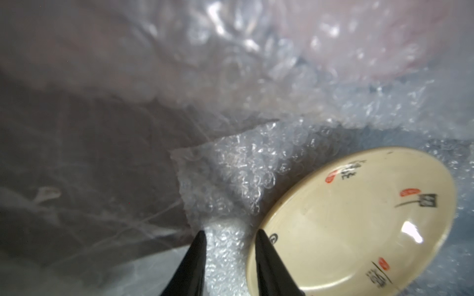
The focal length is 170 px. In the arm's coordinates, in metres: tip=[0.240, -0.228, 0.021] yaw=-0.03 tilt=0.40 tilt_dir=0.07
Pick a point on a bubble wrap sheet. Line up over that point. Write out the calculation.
Bubble wrap sheet: at (243, 164)
Where the gripper would land: (227, 227)
Error right in the picture ≈ 0.010 m
Error up in the picture ≈ 0.040 m
Picture right, in the arm's axes = (cos(yaw), sin(yaw)) = (cos(-0.03), sin(-0.03)) = (1.000, -0.030)
Picture up, in the arm's axes = (-sin(yaw), cos(yaw)) = (0.030, 1.000)
Move = error right × picture right + error up × picture up = 0.010 × (1.000, -0.030) + 0.040 × (0.030, 1.000) = (0.011, 0.040) m
Target = tip + move = (0.240, -0.228) + (0.011, 0.040) = (0.251, -0.188) m
Distance to move = √(0.011² + 0.040²) = 0.041 m
Lined up before moving (within 0.02 m)? 0.041 ≥ 0.02, so no
